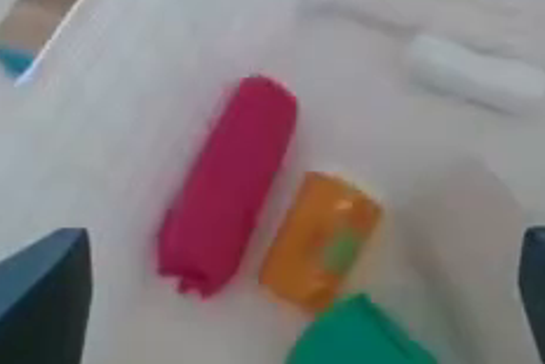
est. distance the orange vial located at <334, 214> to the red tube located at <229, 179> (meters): 0.056
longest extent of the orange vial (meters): 0.065
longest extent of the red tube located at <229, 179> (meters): 0.118
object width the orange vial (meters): 0.041
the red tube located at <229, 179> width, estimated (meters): 0.040
